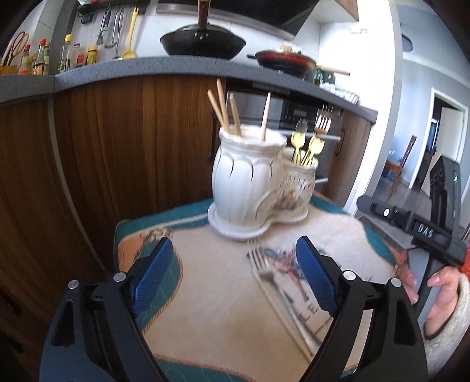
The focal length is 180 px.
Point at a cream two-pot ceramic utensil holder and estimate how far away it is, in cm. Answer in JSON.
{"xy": [250, 182], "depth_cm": 20.4}
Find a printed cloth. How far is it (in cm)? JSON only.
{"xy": [206, 294], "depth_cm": 18.4}
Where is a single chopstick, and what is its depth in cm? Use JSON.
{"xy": [282, 311], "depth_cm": 17.0}
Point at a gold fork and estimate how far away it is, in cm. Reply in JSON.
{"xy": [323, 122], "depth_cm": 29.0}
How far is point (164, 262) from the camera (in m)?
0.094
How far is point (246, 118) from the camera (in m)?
0.501
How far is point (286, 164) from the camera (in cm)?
24.4
